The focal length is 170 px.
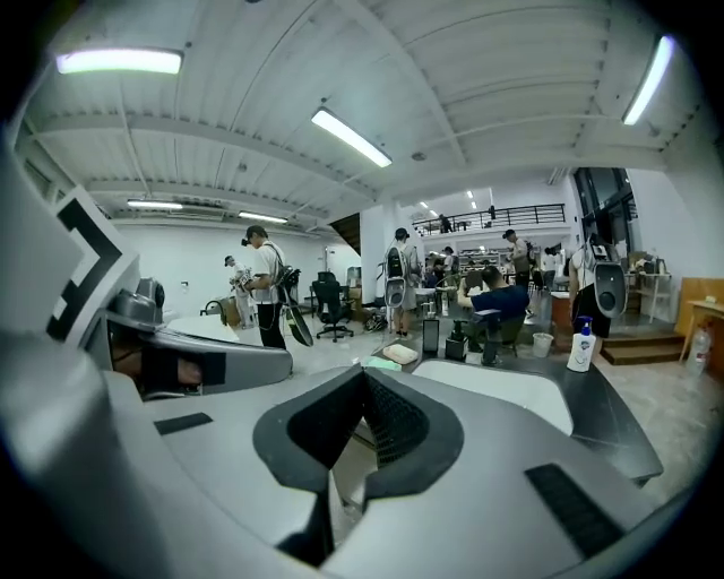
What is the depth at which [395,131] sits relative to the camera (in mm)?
1733

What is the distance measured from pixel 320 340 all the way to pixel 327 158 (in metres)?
2.93

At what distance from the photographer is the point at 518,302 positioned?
1.24 meters

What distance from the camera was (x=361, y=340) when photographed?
106.57 inches

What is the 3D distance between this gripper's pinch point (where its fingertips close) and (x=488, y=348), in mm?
583

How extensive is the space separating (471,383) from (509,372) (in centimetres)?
14.4

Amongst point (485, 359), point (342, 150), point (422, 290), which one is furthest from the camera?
point (422, 290)

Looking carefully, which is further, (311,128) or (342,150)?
(342,150)

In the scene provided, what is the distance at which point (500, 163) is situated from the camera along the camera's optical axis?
71.76 inches

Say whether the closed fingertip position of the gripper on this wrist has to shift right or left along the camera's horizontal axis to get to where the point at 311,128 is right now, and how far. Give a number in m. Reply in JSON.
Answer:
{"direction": "left", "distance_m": 0.646}

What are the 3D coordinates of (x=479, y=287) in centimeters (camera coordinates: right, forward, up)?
(177.0, 238.6, -5.8)

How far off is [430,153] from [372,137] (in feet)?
2.98

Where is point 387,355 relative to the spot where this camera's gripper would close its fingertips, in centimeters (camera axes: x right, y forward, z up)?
(8.9, 49.6, -21.1)

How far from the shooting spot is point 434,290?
9.284 ft

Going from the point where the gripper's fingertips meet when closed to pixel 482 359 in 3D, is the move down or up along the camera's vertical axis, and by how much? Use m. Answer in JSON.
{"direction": "down", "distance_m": 0.206}

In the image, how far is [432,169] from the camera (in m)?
2.50

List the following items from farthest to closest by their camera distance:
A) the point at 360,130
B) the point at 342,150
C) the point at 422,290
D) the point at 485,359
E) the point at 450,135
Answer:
the point at 422,290, the point at 342,150, the point at 360,130, the point at 450,135, the point at 485,359

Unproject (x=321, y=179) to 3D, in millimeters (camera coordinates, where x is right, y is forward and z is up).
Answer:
(-804, 2839, 1944)

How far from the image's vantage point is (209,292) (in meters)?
3.58

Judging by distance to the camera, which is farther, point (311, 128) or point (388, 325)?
point (388, 325)

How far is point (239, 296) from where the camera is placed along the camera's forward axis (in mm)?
2994

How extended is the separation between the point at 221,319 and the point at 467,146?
4084 mm

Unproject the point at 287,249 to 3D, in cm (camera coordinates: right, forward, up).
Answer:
(-250.6, 522.1, 112.7)

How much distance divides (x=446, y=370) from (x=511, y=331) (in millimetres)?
1370

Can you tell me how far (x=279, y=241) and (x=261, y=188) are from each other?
2323 mm

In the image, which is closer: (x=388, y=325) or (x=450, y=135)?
(x=450, y=135)

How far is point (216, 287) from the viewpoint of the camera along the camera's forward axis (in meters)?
3.72
